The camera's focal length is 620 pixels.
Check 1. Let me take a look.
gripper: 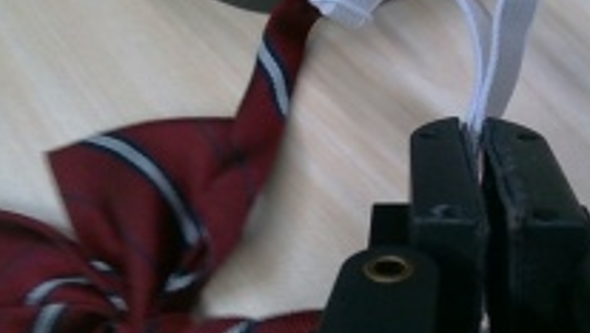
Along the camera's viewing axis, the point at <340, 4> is 16.2cm out.
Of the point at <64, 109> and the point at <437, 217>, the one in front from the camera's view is the point at <437, 217>.
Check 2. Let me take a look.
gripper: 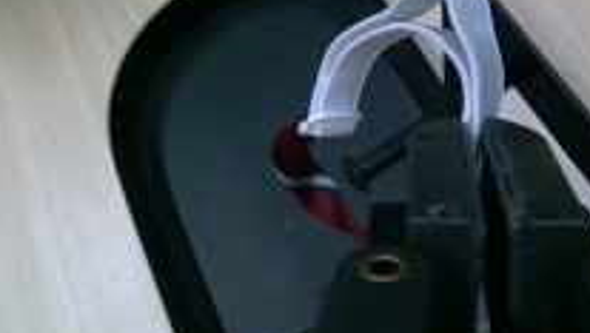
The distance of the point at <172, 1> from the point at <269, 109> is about 7.6cm.
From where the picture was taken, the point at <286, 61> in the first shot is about 18.9cm away.
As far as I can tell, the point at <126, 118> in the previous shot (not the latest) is 20.5cm from the camera.
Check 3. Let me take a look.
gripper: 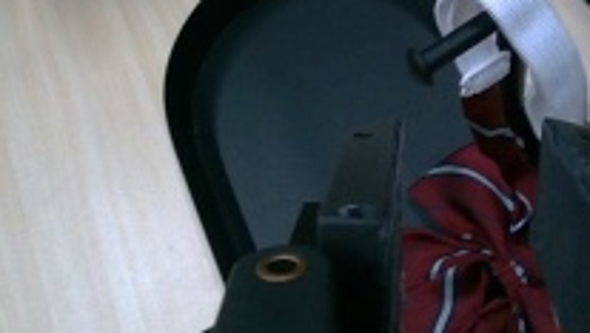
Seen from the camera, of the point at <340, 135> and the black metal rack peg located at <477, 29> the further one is the point at <340, 135>.
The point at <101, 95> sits 36.9cm from the camera.
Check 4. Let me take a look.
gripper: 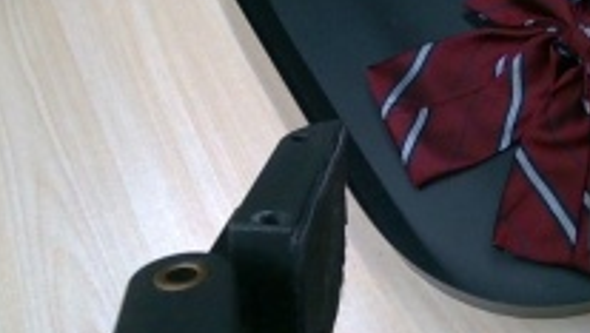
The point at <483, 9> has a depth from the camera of 26.6cm.
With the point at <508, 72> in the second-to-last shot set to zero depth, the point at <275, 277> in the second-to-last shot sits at -10.6cm.
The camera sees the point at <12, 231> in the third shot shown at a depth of 35.1cm.
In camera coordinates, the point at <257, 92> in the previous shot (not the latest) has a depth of 33.8cm.
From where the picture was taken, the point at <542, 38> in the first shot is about 16.8cm away.
